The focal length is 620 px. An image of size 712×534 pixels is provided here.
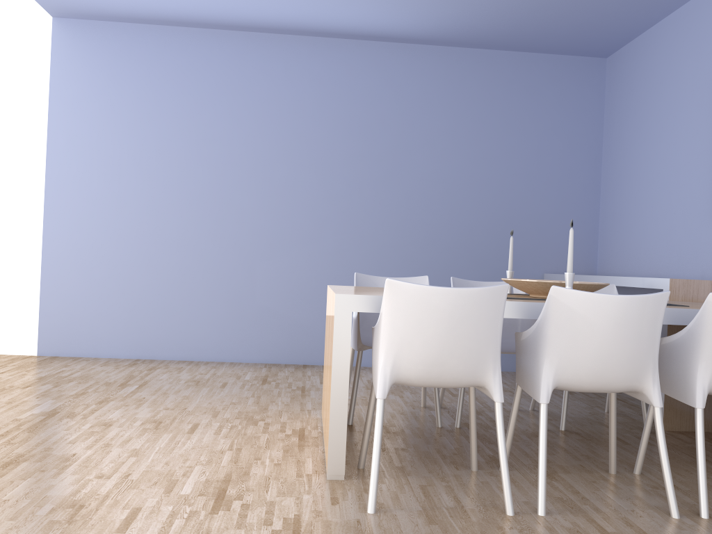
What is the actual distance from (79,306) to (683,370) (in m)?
4.31

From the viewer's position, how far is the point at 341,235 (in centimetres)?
509

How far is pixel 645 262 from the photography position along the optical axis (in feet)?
14.8

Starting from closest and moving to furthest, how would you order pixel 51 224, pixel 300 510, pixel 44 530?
pixel 44 530 < pixel 300 510 < pixel 51 224

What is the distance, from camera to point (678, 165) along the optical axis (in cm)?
415

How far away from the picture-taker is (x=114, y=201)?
16.2 ft

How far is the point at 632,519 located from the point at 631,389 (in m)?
0.45

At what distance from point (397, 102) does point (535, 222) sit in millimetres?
1537

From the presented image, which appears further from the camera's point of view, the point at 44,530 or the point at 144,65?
the point at 144,65

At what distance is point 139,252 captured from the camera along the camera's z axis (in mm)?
4963

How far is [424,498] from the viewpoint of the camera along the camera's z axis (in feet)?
7.33

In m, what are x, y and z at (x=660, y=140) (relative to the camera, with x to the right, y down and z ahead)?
(2.16, -0.90, 4.38)

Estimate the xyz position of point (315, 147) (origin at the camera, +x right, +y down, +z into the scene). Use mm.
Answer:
(-334, -985, 5066)

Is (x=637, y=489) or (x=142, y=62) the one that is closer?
(x=637, y=489)

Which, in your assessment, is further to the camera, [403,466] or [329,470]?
[403,466]

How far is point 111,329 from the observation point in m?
4.95

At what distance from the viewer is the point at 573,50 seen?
5.11 m

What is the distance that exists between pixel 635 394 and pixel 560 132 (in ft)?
11.0

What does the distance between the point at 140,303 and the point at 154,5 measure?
2.28m

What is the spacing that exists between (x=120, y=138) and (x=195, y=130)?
592 millimetres

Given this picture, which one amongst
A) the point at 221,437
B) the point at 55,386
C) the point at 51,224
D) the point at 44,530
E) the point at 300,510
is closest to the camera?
the point at 44,530

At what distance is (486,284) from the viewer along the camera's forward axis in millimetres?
3736

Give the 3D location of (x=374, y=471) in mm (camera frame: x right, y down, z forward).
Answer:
(63, 699, 2113)
